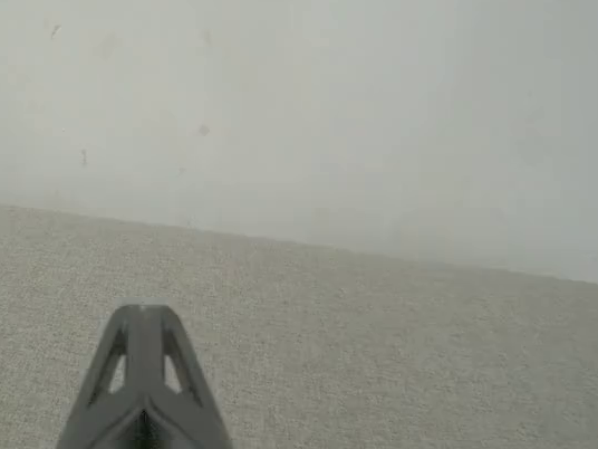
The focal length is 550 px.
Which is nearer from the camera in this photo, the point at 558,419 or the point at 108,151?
the point at 558,419

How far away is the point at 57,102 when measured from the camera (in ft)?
1.760

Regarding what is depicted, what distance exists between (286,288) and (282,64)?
238 millimetres

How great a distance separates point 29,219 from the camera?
0.422 metres

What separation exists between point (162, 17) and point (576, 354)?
42.7cm

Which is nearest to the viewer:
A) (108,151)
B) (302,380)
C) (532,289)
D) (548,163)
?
(302,380)

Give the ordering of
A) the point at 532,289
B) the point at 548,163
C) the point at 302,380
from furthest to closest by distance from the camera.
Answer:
the point at 548,163 > the point at 532,289 > the point at 302,380

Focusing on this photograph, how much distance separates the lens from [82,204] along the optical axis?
600mm

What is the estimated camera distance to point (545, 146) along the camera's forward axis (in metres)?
0.621

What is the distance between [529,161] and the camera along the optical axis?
0.628 m

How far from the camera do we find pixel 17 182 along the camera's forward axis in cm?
57.7

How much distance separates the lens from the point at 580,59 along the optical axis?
0.576 meters

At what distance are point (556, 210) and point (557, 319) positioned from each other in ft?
0.722

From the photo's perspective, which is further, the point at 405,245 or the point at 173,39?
the point at 405,245

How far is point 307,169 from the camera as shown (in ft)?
1.992

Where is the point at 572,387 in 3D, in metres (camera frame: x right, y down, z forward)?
(0.168, 0.104, 0.396)

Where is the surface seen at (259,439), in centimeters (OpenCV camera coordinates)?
(-2.0, 10.9, 27.9)

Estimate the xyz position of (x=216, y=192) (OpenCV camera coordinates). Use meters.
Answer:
(-0.090, -0.035, 0.610)

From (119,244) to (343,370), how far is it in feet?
0.633

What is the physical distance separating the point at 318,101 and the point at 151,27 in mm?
177

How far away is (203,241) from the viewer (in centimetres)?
45.3

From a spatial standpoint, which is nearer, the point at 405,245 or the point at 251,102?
the point at 251,102

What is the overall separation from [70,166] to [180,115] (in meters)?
0.137
